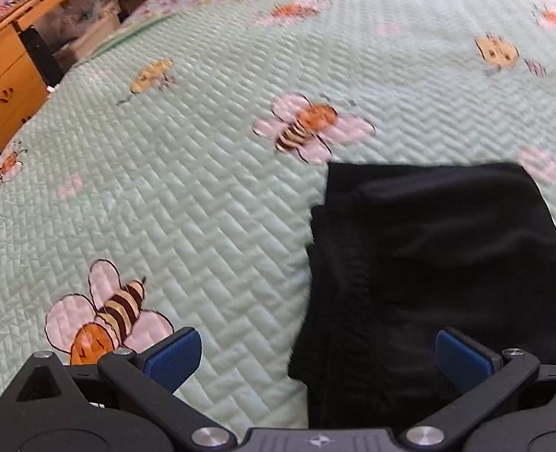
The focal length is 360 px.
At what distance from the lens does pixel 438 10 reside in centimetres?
57.8

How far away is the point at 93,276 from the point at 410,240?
31.6 cm

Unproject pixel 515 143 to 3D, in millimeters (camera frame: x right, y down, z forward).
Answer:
(262, -97, 338)

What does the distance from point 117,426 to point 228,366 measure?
0.709 ft

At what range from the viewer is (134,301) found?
0.323m

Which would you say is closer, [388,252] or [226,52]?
[388,252]

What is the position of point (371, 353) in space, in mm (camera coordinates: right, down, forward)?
(57, 79, 210)

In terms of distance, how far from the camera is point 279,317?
0.283 m

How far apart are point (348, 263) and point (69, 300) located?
0.979 ft

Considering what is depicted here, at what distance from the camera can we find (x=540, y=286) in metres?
0.219

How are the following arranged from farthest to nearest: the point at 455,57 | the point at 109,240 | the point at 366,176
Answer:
the point at 455,57 → the point at 109,240 → the point at 366,176

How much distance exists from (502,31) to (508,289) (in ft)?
1.798

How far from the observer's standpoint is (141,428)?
6.1 cm

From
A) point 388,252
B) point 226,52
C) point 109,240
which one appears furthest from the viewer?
point 226,52

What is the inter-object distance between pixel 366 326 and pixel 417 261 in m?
0.059

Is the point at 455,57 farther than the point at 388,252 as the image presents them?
Yes

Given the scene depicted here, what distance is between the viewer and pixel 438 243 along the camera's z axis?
242 mm

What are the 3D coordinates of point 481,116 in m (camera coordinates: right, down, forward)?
(0.239, -0.135, 0.373)

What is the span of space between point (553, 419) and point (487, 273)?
203 mm

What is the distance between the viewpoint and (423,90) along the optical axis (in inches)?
16.59

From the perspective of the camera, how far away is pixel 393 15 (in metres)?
0.581

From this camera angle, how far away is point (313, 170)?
371 millimetres

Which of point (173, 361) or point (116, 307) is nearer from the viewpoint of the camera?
point (173, 361)
